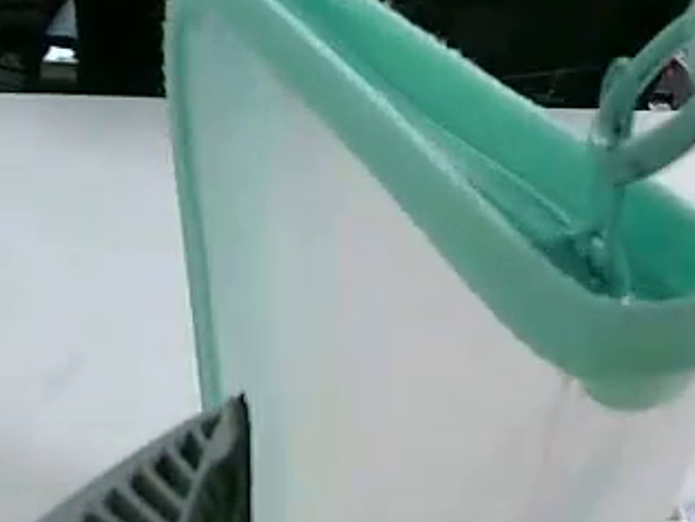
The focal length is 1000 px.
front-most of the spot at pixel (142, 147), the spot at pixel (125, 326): The spot at pixel (125, 326).
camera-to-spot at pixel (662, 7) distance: 71.9 centimetres.
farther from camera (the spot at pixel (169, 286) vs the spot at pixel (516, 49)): The spot at pixel (516, 49).
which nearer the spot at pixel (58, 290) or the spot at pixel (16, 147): The spot at pixel (58, 290).
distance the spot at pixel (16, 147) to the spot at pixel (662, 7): 46.9 centimetres.
